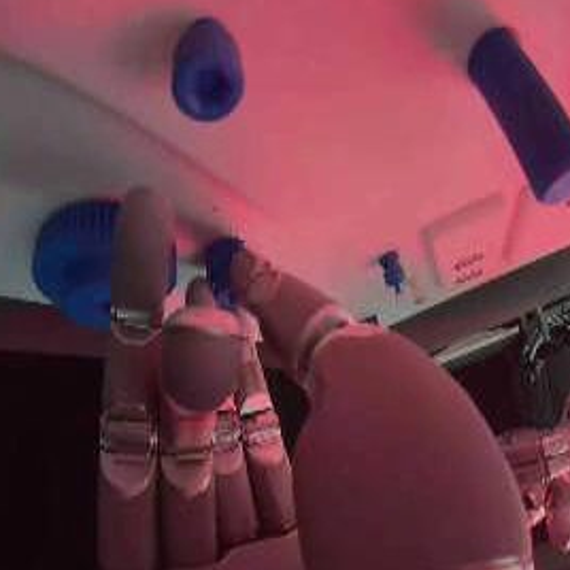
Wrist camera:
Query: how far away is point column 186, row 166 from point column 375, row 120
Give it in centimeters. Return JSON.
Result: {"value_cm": 6.1}
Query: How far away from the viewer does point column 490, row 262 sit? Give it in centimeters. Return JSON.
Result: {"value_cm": 20.3}
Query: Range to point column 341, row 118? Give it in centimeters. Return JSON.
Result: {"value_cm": 8.0}
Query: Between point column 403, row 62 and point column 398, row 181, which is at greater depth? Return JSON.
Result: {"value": "point column 398, row 181"}
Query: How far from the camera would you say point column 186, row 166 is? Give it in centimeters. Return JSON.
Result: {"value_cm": 9.2}
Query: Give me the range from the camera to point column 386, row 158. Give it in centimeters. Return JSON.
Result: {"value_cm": 9.9}
